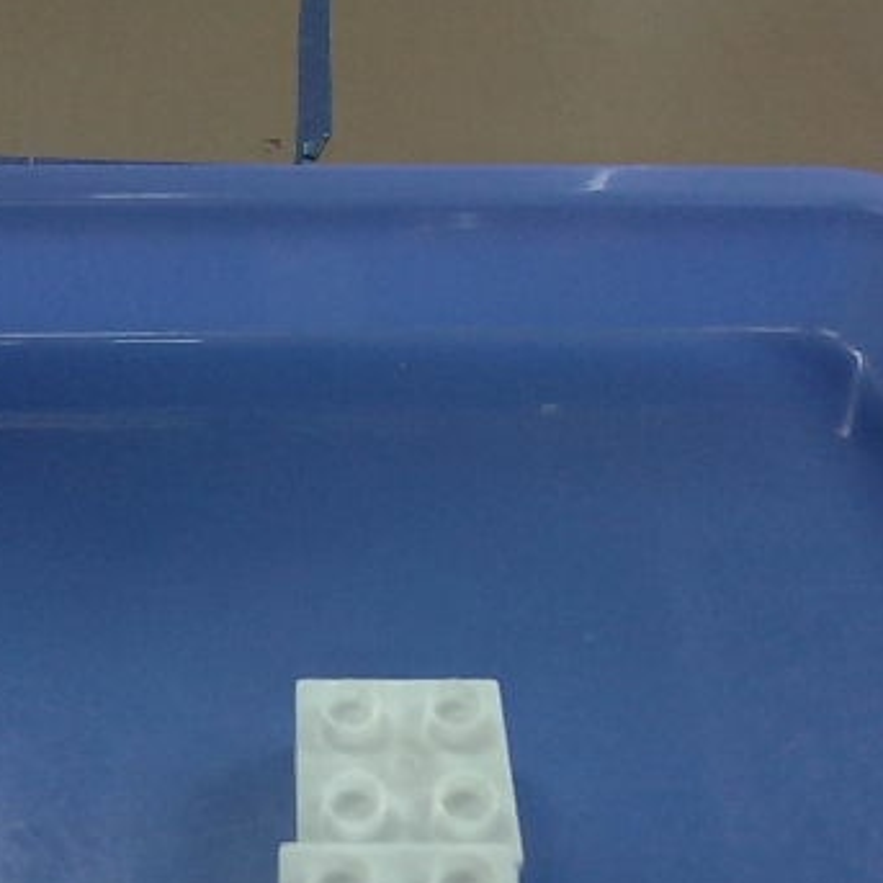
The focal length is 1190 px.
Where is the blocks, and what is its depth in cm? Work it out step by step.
Position in the image: (402, 796)
Edge pixels: (297, 769), (511, 769)
Span in the image = 511 − 297 = 214 px
Physical span ≈ 3.2 cm
Depth = focal length × physical span ÷ span in the image = 1190 × 3.2 ÷ 214 = 17.8 cm
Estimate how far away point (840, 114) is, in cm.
35.4
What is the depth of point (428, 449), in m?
0.252
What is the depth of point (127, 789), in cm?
19.6
